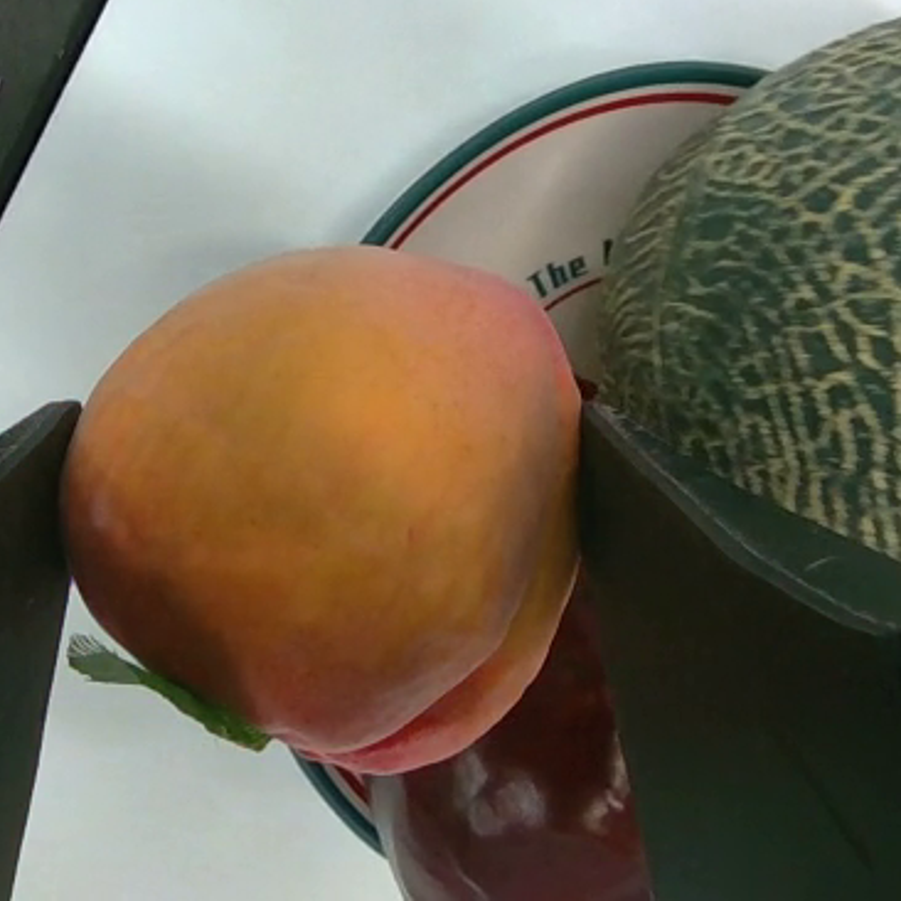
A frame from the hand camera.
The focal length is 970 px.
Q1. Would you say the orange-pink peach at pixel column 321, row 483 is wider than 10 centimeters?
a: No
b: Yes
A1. a

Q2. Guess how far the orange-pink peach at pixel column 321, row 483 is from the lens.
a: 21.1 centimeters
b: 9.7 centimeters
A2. b

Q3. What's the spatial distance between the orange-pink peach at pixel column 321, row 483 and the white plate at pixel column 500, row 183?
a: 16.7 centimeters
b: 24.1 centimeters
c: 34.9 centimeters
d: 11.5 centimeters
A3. d

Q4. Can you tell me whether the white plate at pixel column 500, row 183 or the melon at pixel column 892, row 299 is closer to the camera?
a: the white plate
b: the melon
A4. b

